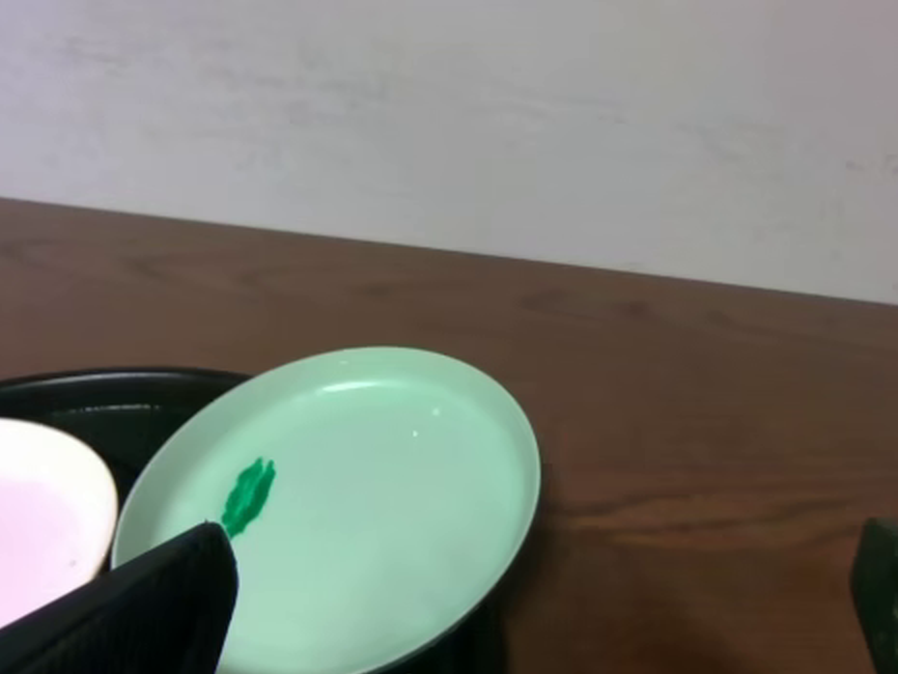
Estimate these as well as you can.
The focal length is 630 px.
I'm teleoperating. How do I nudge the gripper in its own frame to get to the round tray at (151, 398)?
The gripper should go 0.220 m left, 0.105 m down and 0.239 m forward.

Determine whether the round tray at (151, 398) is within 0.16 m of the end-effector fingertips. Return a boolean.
False

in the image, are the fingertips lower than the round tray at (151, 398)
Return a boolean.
True.

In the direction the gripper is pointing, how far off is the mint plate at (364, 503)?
About 0.167 m, forward only.

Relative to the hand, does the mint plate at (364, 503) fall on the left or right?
Left for the mint plate at (364, 503).

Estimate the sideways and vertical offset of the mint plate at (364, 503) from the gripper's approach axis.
The in-plane displacement from the gripper axis to the mint plate at (364, 503) amounts to 0.081 m left and 0.120 m down.

